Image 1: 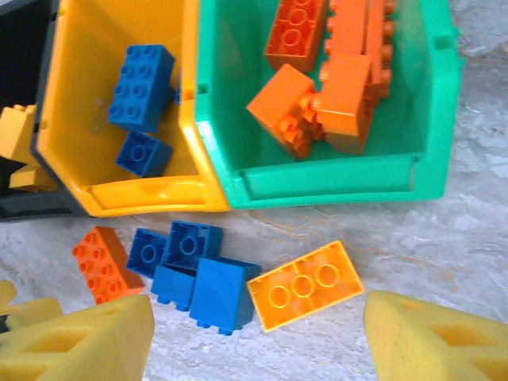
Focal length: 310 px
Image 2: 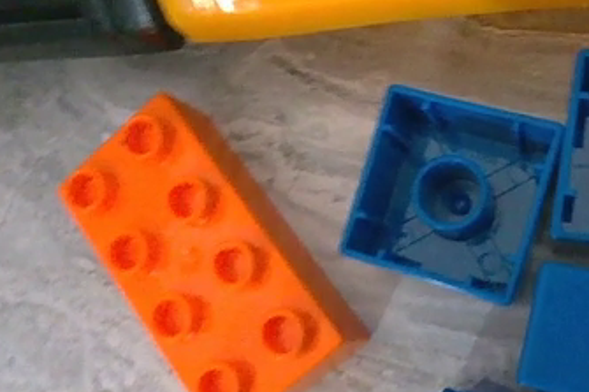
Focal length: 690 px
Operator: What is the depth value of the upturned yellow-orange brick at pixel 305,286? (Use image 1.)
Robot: Roughly 18.6 centimeters from the viewpoint.
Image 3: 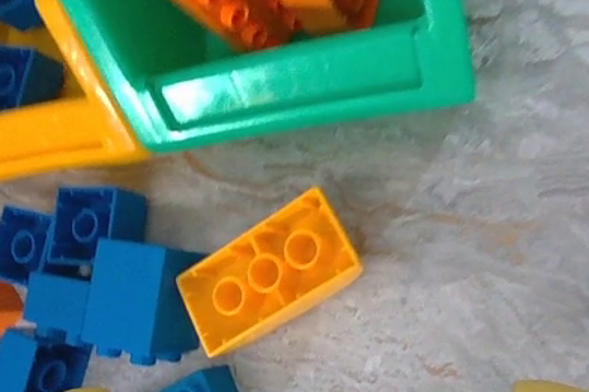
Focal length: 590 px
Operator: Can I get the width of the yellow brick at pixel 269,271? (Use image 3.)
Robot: Approximately 3.4 centimeters.
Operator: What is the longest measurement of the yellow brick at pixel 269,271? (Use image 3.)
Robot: Maybe 6.4 centimeters.
